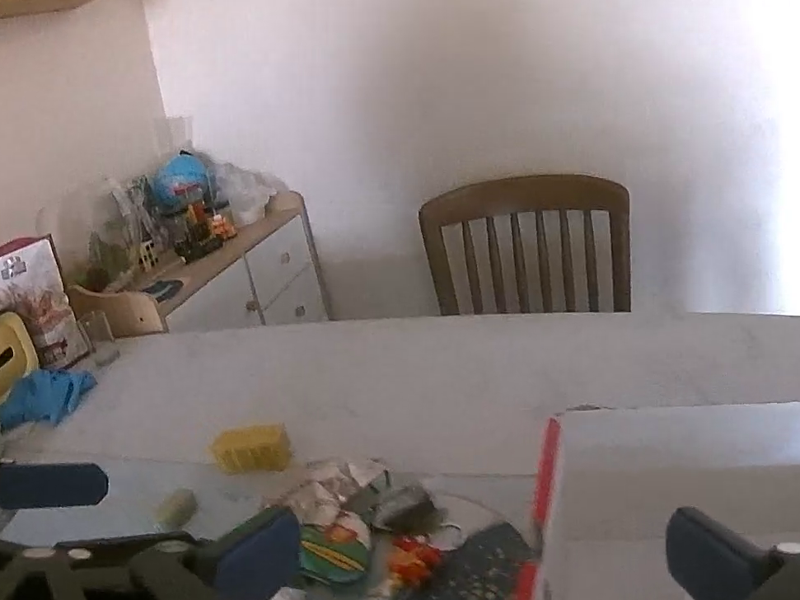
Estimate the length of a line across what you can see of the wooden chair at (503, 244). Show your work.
Actual size ≈ 44.5 cm
Endpoints: (423, 246), (630, 242)
Size in the image = √((630 − 423)² + (246 − 242)²) = 207 px
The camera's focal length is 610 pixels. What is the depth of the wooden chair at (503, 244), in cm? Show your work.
Distance from the camera = focal length × actual size / size in the image = 610 × 44.5 / 207 = 131.1 cm
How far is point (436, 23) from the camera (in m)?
1.170
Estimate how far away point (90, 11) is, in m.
1.018
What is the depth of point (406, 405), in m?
0.620
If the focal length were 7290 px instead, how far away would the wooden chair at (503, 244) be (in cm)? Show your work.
Distance from the camera = focal length × actual size / size in the image = 7290 × 44.5 / 207 = 1567.2 cm
